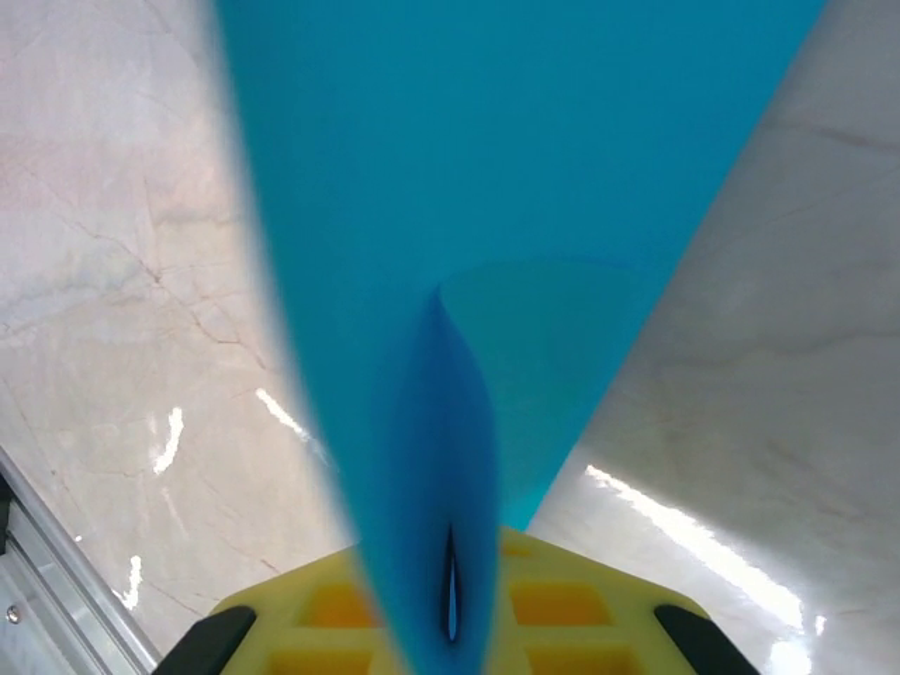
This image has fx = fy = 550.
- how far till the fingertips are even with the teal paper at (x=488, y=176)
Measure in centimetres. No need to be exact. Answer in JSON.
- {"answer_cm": 4}
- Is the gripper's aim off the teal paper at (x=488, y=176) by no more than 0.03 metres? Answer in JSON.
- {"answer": false}
